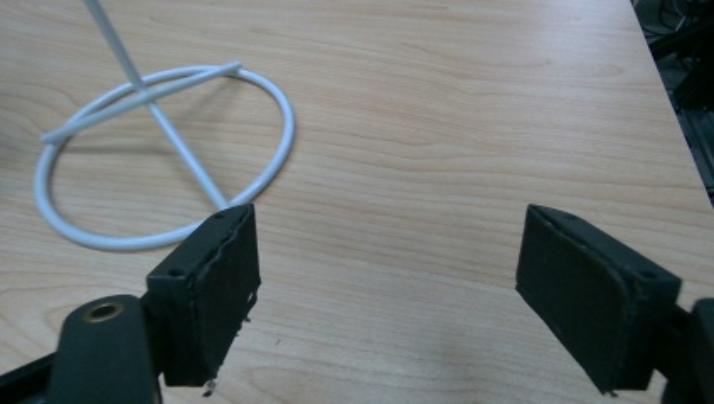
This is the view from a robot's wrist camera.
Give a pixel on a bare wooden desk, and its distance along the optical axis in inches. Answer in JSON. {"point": [438, 127], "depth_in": 7.9}
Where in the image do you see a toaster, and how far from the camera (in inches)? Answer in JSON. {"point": null, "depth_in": null}
